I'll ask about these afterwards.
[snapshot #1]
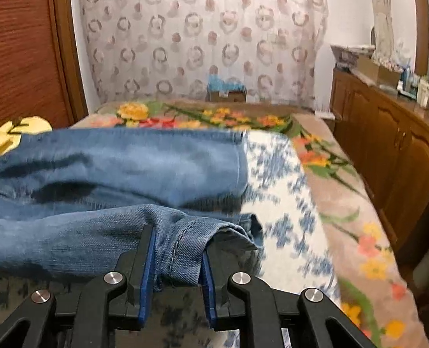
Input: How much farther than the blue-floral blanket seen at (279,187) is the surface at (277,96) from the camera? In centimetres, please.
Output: 177 centimetres
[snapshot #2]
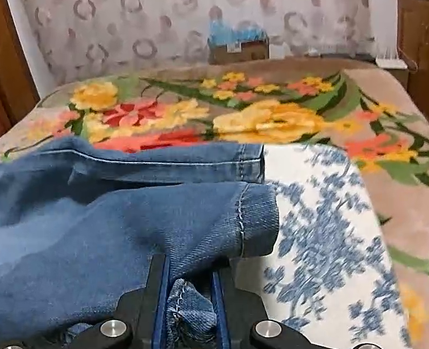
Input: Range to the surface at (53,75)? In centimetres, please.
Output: 212 centimetres
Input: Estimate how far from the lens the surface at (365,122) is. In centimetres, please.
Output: 88 centimetres
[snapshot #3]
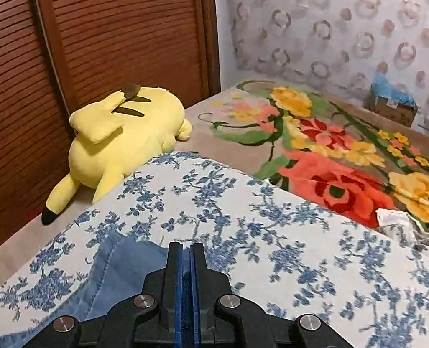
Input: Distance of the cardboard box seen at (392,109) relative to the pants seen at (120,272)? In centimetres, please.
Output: 170 centimetres
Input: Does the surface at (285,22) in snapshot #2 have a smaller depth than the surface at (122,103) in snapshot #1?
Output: no
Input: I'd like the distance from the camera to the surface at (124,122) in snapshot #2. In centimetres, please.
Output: 107 centimetres
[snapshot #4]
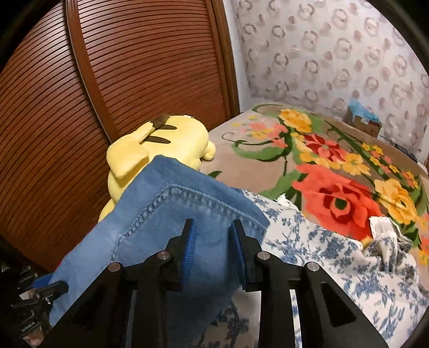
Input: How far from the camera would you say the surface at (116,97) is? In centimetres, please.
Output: 44 centimetres
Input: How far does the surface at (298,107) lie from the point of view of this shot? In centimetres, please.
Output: 142 centimetres
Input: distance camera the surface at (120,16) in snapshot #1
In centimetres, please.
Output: 177 centimetres
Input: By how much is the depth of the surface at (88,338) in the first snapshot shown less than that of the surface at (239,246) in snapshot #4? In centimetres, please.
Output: 5 centimetres
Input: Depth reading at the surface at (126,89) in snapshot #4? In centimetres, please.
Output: 45 centimetres
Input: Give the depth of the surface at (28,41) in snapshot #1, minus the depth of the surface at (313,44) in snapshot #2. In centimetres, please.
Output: -97 centimetres
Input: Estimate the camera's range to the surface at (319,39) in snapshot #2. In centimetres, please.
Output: 179 centimetres
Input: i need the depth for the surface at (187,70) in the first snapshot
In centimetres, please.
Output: 206 centimetres
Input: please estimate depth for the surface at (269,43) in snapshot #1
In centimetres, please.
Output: 185 centimetres
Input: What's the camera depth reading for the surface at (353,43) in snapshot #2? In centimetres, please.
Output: 175 centimetres
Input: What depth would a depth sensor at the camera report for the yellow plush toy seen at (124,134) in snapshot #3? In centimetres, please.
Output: 60 centimetres
